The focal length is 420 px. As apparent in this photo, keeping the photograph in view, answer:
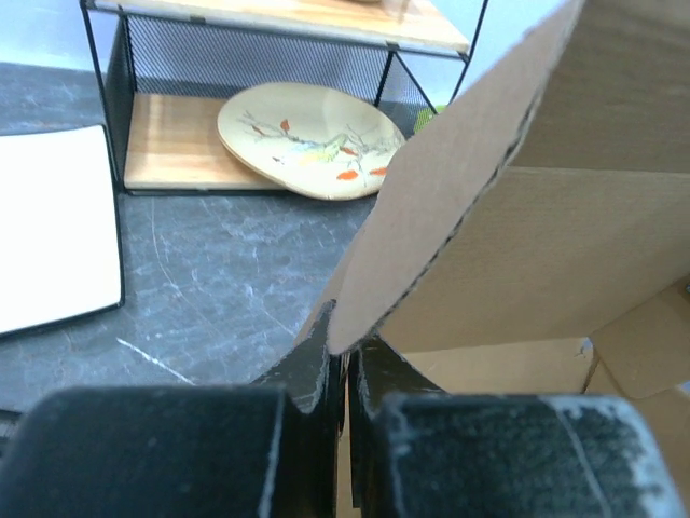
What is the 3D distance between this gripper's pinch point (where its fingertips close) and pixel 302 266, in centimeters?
22.9

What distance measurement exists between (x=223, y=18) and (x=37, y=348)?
258mm

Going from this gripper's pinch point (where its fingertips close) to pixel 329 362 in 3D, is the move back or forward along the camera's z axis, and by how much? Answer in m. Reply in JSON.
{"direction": "back", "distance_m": 0.055}

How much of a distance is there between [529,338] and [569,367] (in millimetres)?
49

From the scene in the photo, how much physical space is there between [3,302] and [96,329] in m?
0.057

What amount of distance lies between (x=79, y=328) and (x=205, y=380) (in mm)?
96

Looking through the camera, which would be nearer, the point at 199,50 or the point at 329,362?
the point at 329,362

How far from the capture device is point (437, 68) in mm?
626

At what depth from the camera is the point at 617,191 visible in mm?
165

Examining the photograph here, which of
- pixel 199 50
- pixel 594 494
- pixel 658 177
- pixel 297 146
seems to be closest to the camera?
pixel 594 494

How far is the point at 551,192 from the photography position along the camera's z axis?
0.518ft

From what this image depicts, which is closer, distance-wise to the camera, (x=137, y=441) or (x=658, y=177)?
(x=137, y=441)

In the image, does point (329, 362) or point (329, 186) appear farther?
point (329, 186)

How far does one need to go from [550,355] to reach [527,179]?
0.225 metres

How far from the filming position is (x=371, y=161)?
0.456m

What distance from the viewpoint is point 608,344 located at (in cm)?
31.6

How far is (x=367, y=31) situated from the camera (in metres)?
0.329

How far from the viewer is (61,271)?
296 millimetres

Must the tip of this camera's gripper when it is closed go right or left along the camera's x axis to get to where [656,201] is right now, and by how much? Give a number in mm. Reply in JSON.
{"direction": "right", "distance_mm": 130}

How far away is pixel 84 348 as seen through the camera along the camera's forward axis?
0.283 meters

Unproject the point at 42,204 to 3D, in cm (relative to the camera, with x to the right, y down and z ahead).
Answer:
(-24.5, -4.4, 33.2)

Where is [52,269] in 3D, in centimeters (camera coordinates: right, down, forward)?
(-21.2, 0.7, 29.6)

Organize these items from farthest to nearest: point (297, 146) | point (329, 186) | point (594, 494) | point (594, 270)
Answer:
point (297, 146), point (329, 186), point (594, 270), point (594, 494)

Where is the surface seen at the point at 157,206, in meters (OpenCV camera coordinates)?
(-0.174, -0.048, 0.380)

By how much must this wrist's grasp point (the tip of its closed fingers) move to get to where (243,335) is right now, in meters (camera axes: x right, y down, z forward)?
(-0.079, 0.038, 0.167)

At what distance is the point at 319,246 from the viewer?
394 millimetres

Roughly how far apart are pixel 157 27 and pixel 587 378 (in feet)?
1.883
